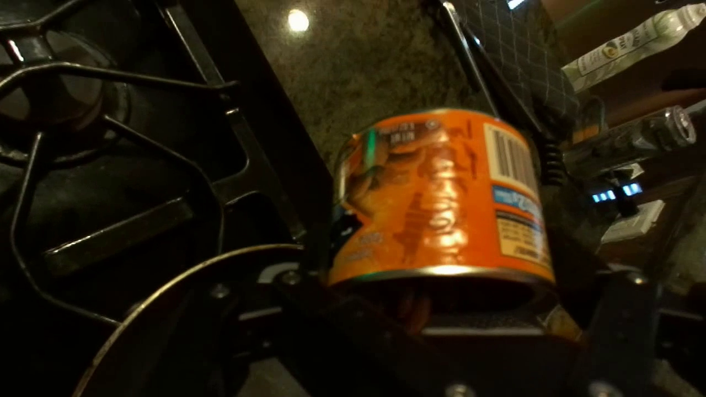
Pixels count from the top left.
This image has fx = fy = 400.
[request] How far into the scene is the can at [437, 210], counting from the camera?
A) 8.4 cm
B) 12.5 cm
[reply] B
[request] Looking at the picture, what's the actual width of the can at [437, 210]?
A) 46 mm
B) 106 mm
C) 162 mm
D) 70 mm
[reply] D
